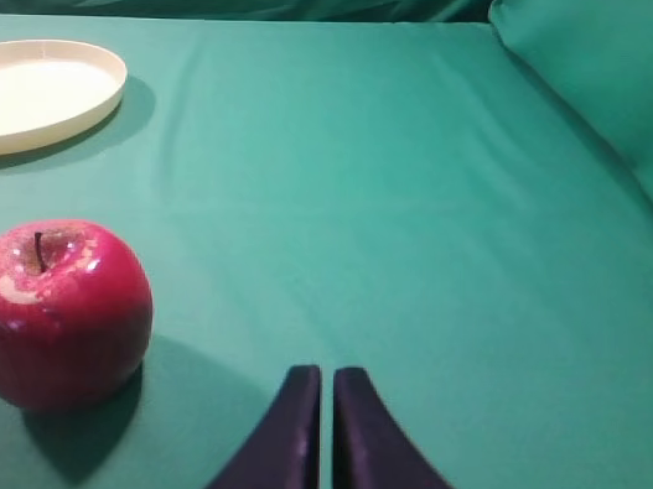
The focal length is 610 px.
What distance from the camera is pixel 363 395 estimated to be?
0.103 metres

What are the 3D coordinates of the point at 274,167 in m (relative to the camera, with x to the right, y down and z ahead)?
(-0.037, -0.055, 0.434)

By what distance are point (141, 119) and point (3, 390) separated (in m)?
0.289

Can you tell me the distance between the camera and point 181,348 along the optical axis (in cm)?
30.4

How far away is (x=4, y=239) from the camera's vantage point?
25.9cm

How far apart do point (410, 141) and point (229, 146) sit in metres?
0.137

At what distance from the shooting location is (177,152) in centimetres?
44.9

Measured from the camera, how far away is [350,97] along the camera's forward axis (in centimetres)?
52.2

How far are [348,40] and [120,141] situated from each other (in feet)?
0.907

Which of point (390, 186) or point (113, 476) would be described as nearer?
point (113, 476)

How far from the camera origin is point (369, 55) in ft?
1.948

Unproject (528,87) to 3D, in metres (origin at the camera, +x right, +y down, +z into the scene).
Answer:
(0.177, -0.138, 0.540)

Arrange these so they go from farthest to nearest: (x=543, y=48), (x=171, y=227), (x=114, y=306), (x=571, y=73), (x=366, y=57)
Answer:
1. (x=366, y=57)
2. (x=543, y=48)
3. (x=571, y=73)
4. (x=171, y=227)
5. (x=114, y=306)

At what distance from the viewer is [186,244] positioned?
366mm

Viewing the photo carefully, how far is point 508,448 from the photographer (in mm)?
263

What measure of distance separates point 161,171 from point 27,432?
209 millimetres

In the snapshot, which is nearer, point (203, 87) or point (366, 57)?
point (203, 87)

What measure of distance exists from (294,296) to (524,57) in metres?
0.367

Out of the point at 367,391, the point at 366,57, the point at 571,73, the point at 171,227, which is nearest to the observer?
the point at 367,391

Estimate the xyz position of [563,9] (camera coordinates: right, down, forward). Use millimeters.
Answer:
(189, -188, 492)

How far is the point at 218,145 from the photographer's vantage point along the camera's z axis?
0.457 m

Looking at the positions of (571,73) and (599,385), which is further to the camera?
(571,73)

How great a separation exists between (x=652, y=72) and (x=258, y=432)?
0.386 metres
